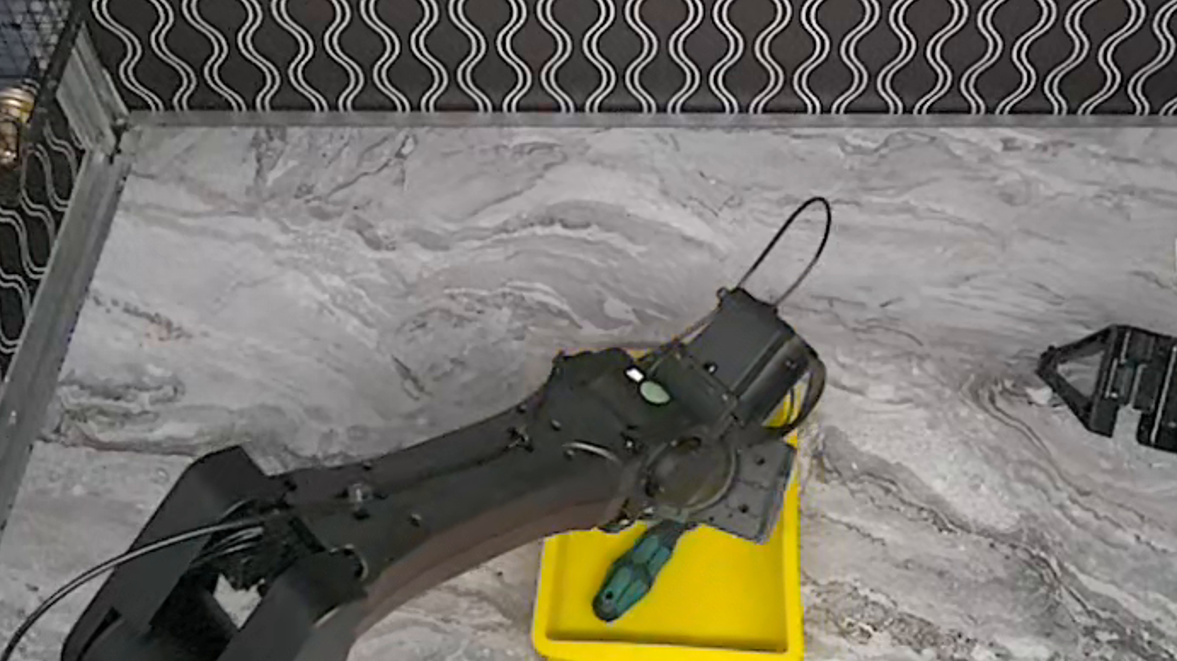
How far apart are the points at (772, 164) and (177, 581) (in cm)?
80.0
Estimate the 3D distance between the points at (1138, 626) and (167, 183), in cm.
90.7
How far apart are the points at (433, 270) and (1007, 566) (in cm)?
53.6
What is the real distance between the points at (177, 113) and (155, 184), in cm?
11.7
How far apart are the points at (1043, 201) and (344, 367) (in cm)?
64.2
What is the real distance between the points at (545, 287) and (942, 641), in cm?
43.4
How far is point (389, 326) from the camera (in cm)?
108.3
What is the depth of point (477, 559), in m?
0.57
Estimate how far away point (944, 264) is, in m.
1.12
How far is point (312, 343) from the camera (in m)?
1.07
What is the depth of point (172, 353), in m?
1.09
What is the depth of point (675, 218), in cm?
116.3
